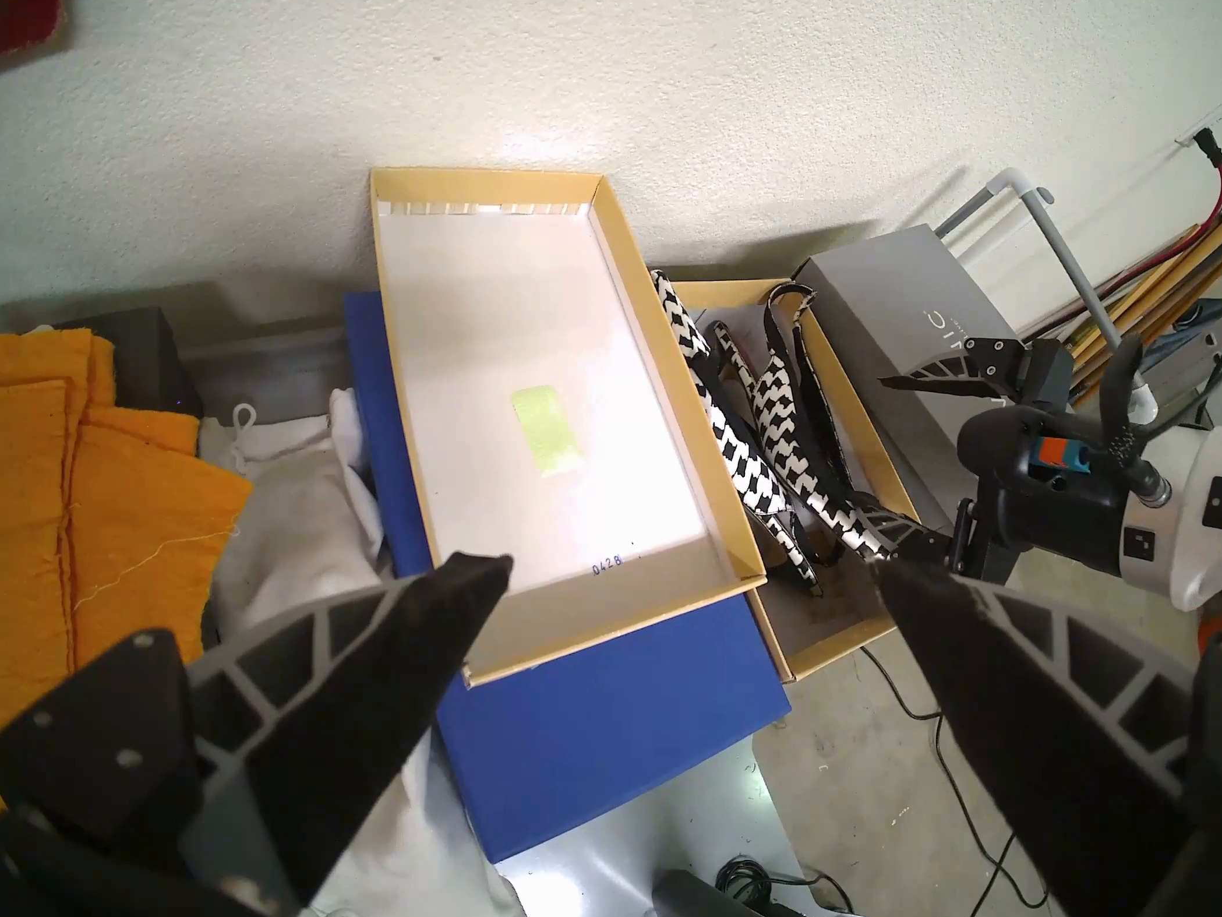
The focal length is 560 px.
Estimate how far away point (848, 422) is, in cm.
44.6
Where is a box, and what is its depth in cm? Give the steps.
Pixel: (555, 428)
Opposite edges: (405, 432), (680, 355)
Apparent span = sqrt((680 - 405)**2 + (432 - 355)**2) = 286 px
Physical span ~ 15.6 cm
Depth = focal length * physical span / apparent span = 560 * 15.6 / 286 = 30.5 cm
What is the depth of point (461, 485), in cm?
27.8
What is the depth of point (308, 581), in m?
0.25
